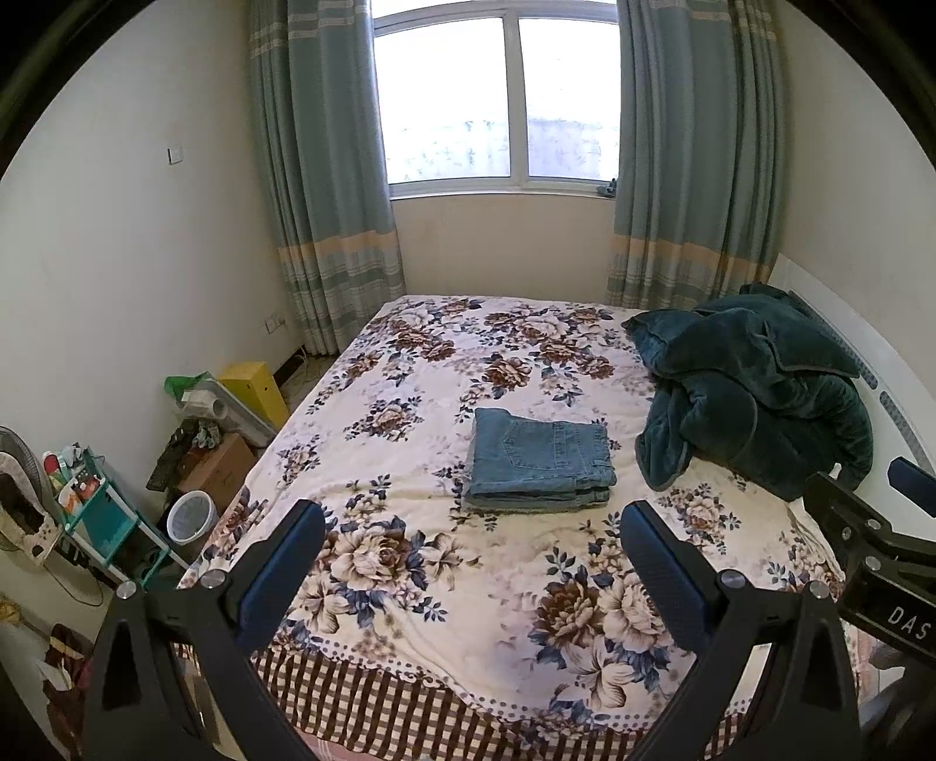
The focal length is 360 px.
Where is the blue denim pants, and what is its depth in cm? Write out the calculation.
Position in the image: (542, 463)
Edges: (535, 511), (548, 421)
Span in the image = sqrt((548 - 535)^2 + (511 - 421)^2) = 91 px
Actual span: about 20.9 cm
Distance from the camera = focal length * actual span / span in the image = 360 * 20.9 / 91 = 82.7 cm
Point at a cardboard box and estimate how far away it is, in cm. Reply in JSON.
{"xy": [220, 469], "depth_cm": 125.5}
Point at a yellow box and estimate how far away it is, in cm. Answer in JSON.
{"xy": [255, 388], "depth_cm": 152.9}
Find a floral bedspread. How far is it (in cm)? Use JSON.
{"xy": [468, 586], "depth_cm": 64.8}
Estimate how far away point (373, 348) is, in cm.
139.1
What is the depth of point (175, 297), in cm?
119.2
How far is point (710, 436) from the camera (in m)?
0.76
